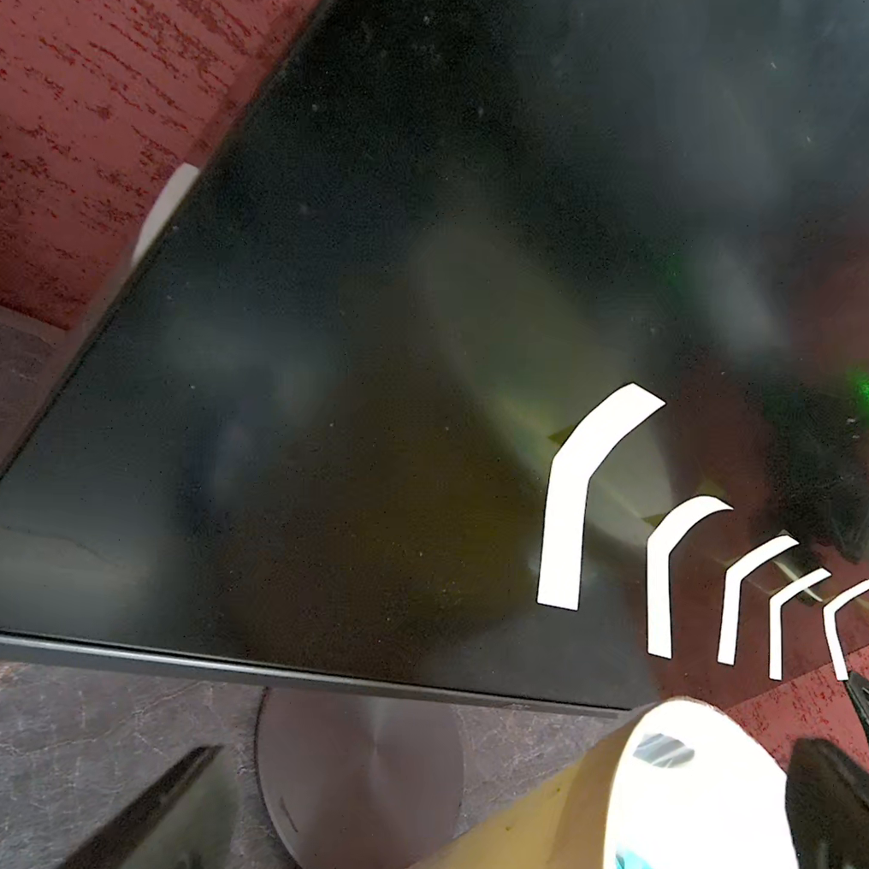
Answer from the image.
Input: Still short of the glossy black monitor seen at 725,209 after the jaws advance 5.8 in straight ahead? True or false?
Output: False.
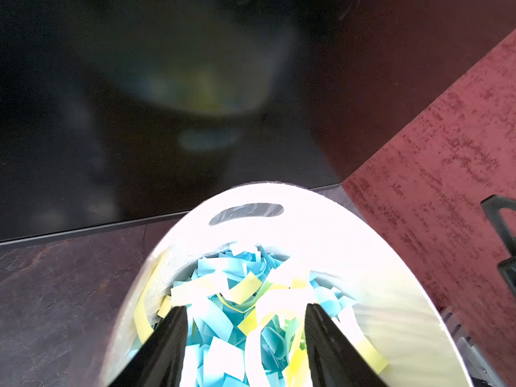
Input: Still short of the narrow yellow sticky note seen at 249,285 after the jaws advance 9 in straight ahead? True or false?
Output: False.
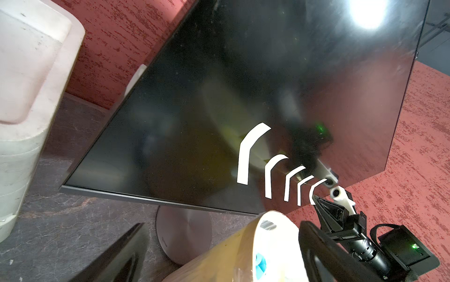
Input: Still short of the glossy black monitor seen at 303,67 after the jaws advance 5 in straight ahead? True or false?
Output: False.
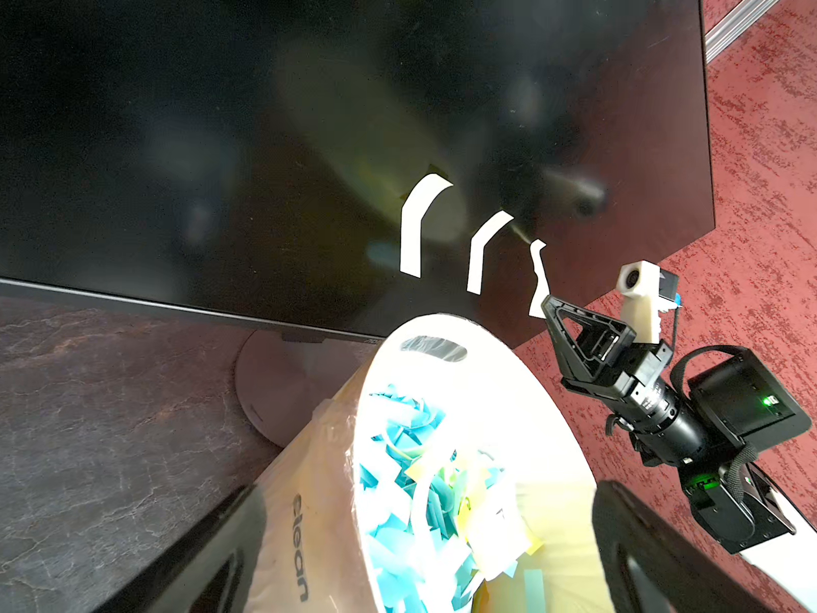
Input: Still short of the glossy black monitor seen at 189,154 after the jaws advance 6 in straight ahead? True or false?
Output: False.
